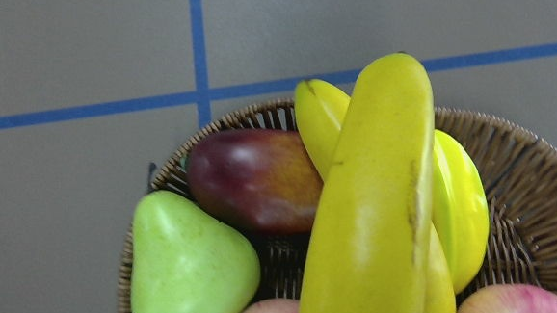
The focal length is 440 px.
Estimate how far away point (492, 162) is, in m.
0.29
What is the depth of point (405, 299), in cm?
12.6
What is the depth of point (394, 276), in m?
0.13
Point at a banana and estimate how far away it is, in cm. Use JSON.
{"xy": [364, 271], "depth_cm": 12.8}
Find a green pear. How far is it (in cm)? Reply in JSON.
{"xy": [196, 266], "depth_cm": 24.0}
